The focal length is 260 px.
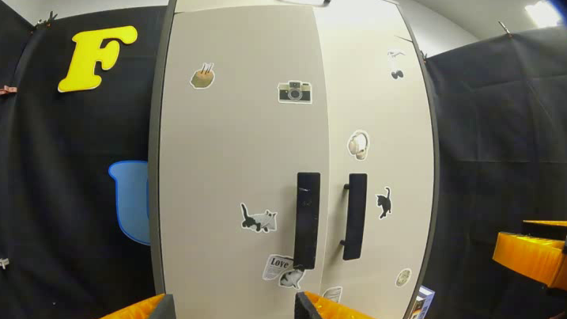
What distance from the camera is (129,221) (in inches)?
26.63

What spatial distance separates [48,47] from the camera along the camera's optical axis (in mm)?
601

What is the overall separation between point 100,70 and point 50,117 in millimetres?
271

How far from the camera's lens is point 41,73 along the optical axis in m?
0.581

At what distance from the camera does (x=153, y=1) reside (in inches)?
31.22

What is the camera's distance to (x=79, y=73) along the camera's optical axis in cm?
65.4

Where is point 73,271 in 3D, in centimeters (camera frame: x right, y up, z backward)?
(-70.3, -43.5, -55.8)

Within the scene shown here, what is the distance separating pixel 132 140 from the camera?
0.705 meters

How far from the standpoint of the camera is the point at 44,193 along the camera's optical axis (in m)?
0.549

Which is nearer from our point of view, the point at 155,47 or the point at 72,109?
the point at 72,109

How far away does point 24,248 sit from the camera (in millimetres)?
454

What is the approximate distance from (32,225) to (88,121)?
475 mm

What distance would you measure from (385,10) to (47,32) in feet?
4.212

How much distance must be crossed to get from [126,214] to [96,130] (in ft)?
1.121

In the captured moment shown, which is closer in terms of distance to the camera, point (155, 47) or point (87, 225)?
point (87, 225)

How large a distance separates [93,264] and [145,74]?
2.564 feet

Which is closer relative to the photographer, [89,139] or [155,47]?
[89,139]

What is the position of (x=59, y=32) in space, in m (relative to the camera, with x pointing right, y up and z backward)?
(-0.905, 0.673, -0.628)

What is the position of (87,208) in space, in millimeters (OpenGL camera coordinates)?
(-627, -173, -622)

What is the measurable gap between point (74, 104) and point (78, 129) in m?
0.111

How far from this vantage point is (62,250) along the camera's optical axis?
1.814ft
